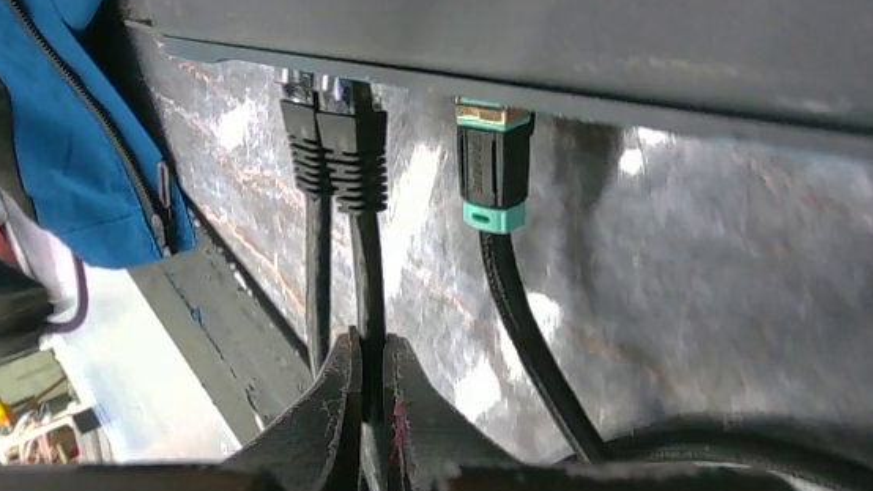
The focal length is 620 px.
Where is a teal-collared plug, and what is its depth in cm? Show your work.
Pixel: (494, 145)
Opposite edges: (459, 166), (528, 166)
Size in pixels = 528 − 459 = 69 px
Real size ≈ 1.3 cm
Depth = focal length × real size ÷ size in pixels = 620 × 1.3 ÷ 69 = 11.7 cm
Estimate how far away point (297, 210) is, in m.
0.221
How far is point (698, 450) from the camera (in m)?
0.124
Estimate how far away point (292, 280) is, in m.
0.243
